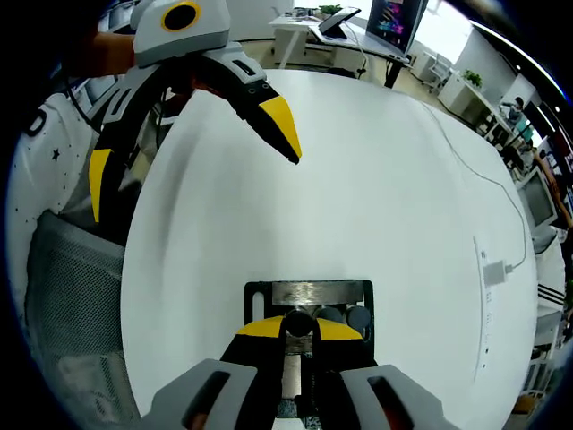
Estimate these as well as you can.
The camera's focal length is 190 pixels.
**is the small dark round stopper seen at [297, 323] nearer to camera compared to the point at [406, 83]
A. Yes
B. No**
A.

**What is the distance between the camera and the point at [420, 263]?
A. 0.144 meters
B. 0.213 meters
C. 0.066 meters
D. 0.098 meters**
B.

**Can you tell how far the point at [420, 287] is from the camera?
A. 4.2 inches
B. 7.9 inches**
B.

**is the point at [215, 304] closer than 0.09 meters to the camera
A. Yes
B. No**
B.

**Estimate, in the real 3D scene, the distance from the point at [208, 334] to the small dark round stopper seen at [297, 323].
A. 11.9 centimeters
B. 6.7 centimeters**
A.

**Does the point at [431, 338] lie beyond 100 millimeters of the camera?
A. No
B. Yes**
B.

